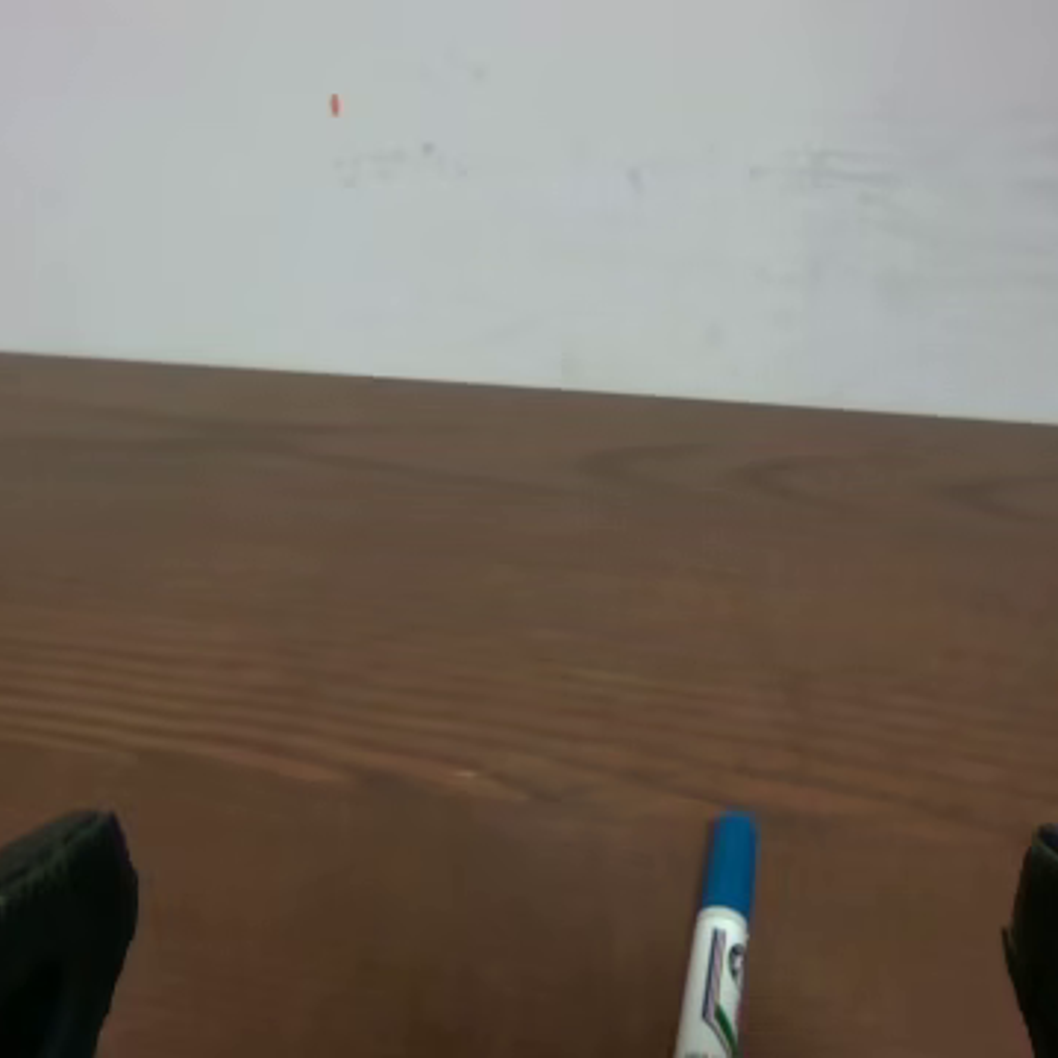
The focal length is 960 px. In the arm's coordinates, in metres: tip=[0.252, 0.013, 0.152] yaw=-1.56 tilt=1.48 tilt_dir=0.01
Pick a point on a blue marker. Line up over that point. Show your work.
Blue marker: at (721, 927)
Where the gripper would land: below the image
Error right in the image: about 0.049 m
Error up in the image: about 0.107 m
Image right, in the arm's axes = (cos(yaw), sin(yaw)) = (cos(-1.56), sin(-1.56)) = (0.011, -1.000)
Image up, in the arm's axes = (-sin(yaw), cos(yaw)) = (1.000, 0.011)
Move = error right * image right + error up * image up = 0.049 * (0.011, -1.000) + 0.107 * (1.000, 0.011) = (0.108, -0.048) m
Goal = tip + move = (0.252, 0.013) + (0.108, -0.048) = (0.360, -0.035) m
Length of the move = sqrt(0.108^2 + (-0.048)^2) = 0.118 m
Lined up to begin with (within 0.02 m)? 0.118 >= 0.02, so no
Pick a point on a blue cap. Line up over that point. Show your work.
Blue cap: at (733, 833)
Where the gripper would land: below the image
Error right in the image: about 0.059 m
Error up in the image: about 0.147 m
Image right, in the arm's axes = (cos(yaw), sin(yaw)) = (cos(-1.56), sin(-1.56)) = (0.011, -1.000)
Image up, in the arm's axes = (-sin(yaw), cos(yaw)) = (1.000, 0.011)
Move = error right * image right + error up * image up = 0.059 * (0.011, -1.000) + 0.147 * (1.000, 0.011) = (0.148, -0.057) m
Goal = tip + move = (0.252, 0.013) + (0.148, -0.057) = (0.400, -0.044) m
Length of the move = sqrt(0.148^2 + (-0.057)^2) = 0.159 m
Lined up to begin with (within 0.02 m)? 0.159 >= 0.02, so no
